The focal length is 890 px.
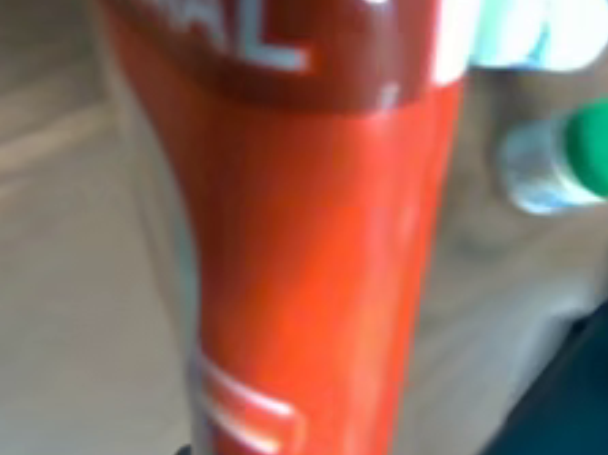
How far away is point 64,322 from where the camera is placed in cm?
45.8

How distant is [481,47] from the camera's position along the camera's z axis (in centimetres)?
64.1

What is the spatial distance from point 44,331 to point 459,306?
28.7 centimetres

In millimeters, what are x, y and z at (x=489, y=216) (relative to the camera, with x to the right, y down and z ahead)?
(132, -9, 647)

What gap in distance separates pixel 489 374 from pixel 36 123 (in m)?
0.34

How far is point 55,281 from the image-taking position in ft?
1.51

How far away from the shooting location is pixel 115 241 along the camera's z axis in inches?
19.03

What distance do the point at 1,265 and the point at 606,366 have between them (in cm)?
37.2

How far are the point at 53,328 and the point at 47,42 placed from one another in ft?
0.52

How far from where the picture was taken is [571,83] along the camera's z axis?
28.81 inches

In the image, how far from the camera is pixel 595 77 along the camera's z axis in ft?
2.47

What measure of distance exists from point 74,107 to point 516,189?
1.076 ft

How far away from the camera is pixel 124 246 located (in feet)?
1.59

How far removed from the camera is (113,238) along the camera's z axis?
48.3cm

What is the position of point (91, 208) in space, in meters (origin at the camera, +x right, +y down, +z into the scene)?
(-0.117, -0.011, 0.478)

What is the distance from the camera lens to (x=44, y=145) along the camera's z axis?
470mm

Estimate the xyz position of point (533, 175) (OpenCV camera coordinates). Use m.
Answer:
(0.160, -0.037, 0.634)
